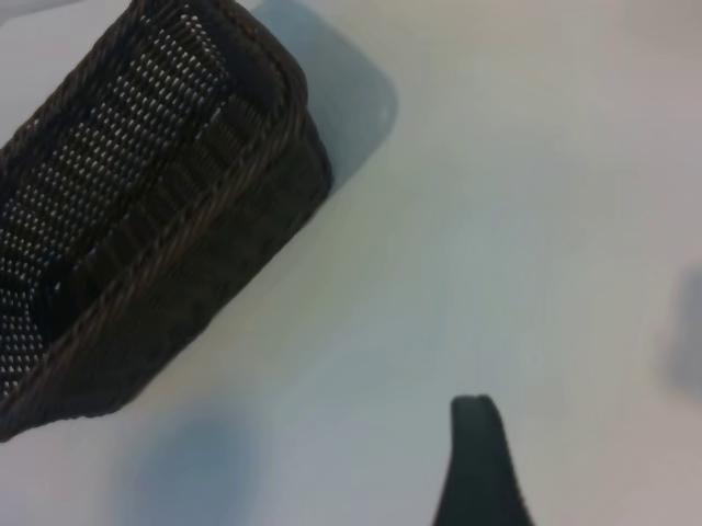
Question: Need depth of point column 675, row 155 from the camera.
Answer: 30.6 cm

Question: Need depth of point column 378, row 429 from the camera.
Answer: 30.8 cm

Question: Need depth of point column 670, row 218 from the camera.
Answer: 29.3 cm

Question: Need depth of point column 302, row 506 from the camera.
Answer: 30.5 cm

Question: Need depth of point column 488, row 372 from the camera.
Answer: 29.7 cm

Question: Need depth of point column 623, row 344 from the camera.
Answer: 27.5 cm

